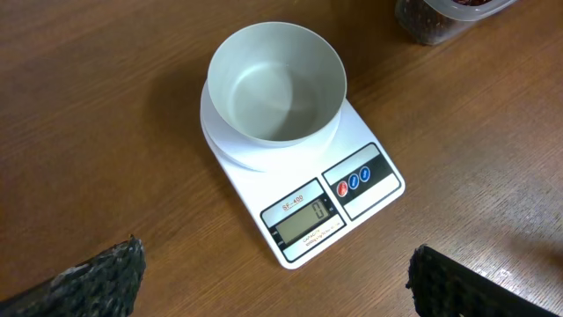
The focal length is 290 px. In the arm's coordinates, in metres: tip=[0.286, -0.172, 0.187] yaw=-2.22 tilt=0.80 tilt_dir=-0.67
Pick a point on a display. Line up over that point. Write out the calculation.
Display: at (310, 216)
Going straight down, the gripper lands at: (274, 261)
Error right in the picture ≈ 0.034 m
Error up in the picture ≈ 0.042 m
Picture right, in the arm's axes = (cos(yaw), sin(yaw)) = (cos(-2.22), sin(-2.22)) = (-0.605, -0.797)
Picture up, in the arm's axes = (-sin(yaw), cos(yaw)) = (0.797, -0.605)
Move = error right × picture right + error up × picture up = 0.034 × (-0.605, -0.797) + 0.042 × (0.797, -0.605) = (0.013, -0.053) m
Target = tip + move = (0.286, -0.172) + (0.013, -0.053) = (0.299, -0.225) m
Distance to move = √(0.013² + (-0.053)²) = 0.055 m
Already lined up (within 0.02 m)? 0.055 ≥ 0.02, so no
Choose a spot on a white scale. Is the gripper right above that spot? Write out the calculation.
White scale: at (315, 185)
Going straight down, the gripper lands at: (274, 261)
Error right in the picture ≈ 0.040 m
Error up in the picture ≈ 0.072 m
Picture right, in the arm's axes = (cos(yaw), sin(yaw)) = (cos(-2.22), sin(-2.22)) = (-0.605, -0.797)
Picture up, in the arm's axes = (-sin(yaw), cos(yaw)) = (0.797, -0.605)
Move = error right × picture right + error up × picture up = 0.040 × (-0.605, -0.797) + 0.072 × (0.797, -0.605) = (0.033, -0.075) m
Target = tip + move = (0.286, -0.172) + (0.033, -0.075) = (0.319, -0.247) m
Distance to move = √(0.033² + (-0.075)²) = 0.082 m
Lined up (within 0.02 m)? 0.082 ≥ 0.02, so no
